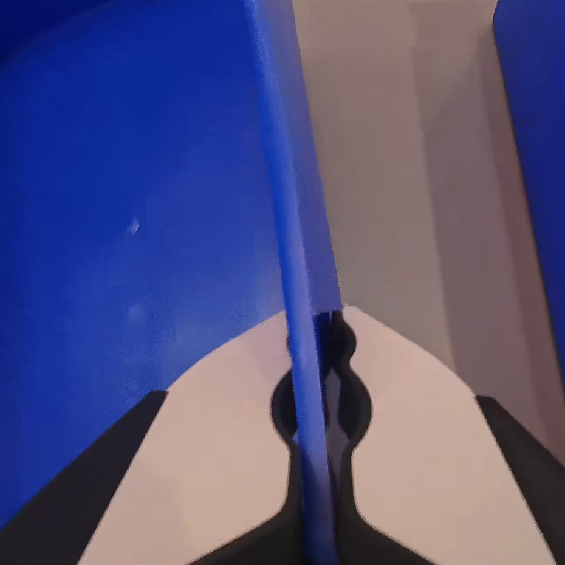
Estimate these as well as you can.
Q: What distance separates the empty box seen at (28,209) from the camera?
[A] 0.59m
[B] 0.13m
[C] 0.27m
A: [C] 0.27m
Q: Is the table seen at (406,82) in excess of 0.7m from the lens?
[A] Yes
[B] No
A: [B] No
Q: How far does the empty box seen at (28,209) sit from point (181,235)?
[A] 0.19m
[B] 0.10m
[C] 0.71m
[D] 0.37m
A: [B] 0.10m
